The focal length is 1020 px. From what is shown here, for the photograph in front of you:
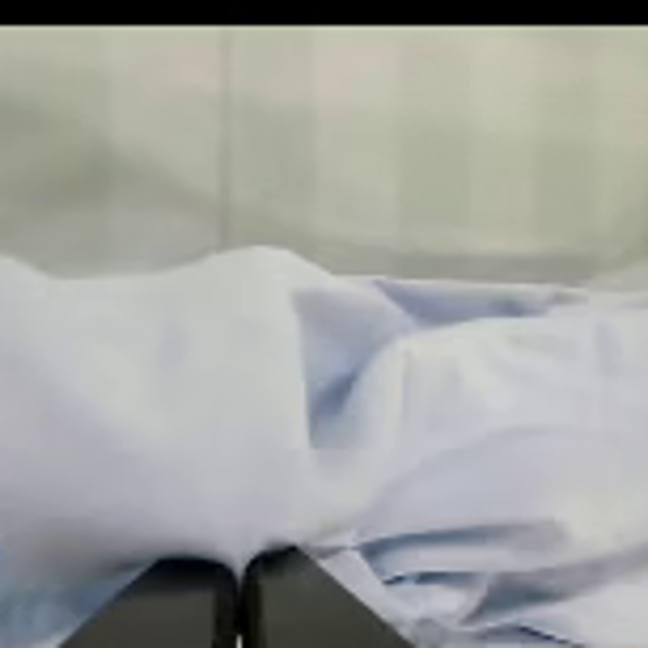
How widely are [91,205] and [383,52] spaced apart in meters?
0.133

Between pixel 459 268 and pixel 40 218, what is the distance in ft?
0.560

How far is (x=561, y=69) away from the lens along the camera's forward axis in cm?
43.8

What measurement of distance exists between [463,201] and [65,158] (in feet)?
0.540

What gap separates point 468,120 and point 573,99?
66mm

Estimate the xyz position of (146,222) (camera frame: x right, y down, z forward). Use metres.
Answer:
(-0.054, -0.031, 0.311)

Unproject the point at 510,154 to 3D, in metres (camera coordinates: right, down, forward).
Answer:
(0.074, -0.067, 0.416)

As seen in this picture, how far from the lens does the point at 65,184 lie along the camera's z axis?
0.295 m

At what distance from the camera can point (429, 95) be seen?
0.390 m

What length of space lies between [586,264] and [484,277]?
0.211 ft

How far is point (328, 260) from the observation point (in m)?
0.355

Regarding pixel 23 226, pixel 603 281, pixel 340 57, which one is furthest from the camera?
pixel 603 281

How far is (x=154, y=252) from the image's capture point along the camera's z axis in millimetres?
312

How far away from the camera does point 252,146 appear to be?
338 millimetres

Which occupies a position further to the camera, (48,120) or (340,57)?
(340,57)

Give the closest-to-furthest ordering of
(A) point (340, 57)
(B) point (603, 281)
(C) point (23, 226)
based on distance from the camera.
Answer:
(C) point (23, 226) < (A) point (340, 57) < (B) point (603, 281)

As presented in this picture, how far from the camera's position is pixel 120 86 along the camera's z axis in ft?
1.012

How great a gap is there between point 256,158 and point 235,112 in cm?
1.6

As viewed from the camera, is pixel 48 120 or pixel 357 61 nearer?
pixel 48 120

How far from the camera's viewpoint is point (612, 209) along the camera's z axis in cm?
45.7

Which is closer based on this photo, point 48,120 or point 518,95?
point 48,120

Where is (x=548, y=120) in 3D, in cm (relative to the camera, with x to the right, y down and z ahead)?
(9.2, -8.3, 43.2)

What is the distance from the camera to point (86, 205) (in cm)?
29.9
